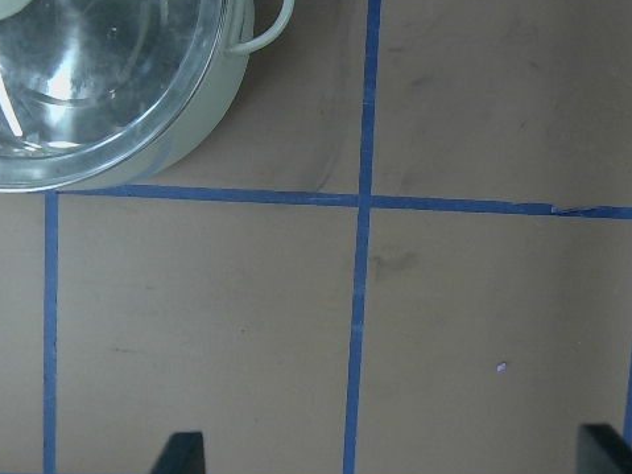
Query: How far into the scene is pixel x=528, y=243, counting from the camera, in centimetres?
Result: It's 49.1 cm away.
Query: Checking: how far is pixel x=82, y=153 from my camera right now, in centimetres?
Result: It's 35.7 cm away.
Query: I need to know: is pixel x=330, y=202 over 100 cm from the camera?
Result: nope
